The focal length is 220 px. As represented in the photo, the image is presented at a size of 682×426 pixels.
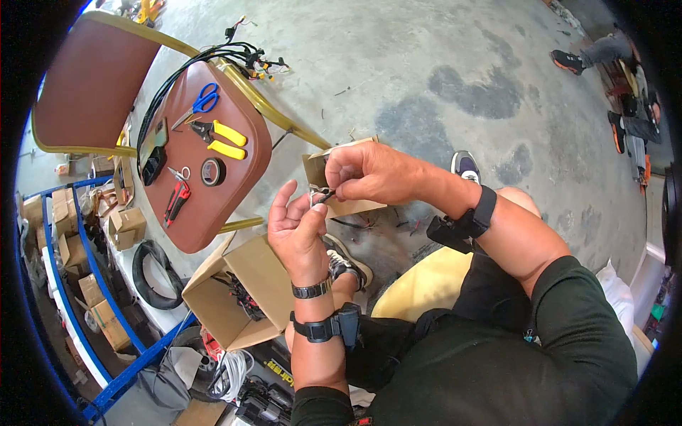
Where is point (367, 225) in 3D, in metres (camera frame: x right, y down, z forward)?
(0.074, 0.033, 0.789)

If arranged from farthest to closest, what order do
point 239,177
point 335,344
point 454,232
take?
point 239,177 > point 335,344 > point 454,232

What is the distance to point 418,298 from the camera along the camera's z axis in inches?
19.39

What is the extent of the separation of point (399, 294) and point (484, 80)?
81.5 cm

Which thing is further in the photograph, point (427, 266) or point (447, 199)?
point (427, 266)

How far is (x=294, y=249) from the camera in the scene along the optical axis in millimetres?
268

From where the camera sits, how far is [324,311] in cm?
30.3

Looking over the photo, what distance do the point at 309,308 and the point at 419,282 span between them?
318 millimetres

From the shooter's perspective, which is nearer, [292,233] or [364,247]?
[292,233]

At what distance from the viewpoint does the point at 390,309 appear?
520mm

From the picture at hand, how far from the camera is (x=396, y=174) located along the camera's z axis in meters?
0.234

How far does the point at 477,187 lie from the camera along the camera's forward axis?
22.3 cm

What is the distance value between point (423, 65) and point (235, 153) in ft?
2.346

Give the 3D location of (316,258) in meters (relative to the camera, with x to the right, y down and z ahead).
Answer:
(-0.039, 0.056, 0.283)

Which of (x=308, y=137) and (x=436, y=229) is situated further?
(x=308, y=137)

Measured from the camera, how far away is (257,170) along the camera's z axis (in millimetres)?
366

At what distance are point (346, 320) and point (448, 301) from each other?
290 millimetres

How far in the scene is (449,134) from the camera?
2.190 feet

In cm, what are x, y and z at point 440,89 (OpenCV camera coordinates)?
(33.5, -45.6, 63.3)

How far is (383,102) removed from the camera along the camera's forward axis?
0.687 meters

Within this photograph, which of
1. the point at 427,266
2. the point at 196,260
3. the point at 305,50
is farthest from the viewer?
the point at 196,260

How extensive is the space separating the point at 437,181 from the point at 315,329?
0.262m

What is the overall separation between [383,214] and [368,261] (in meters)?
0.189
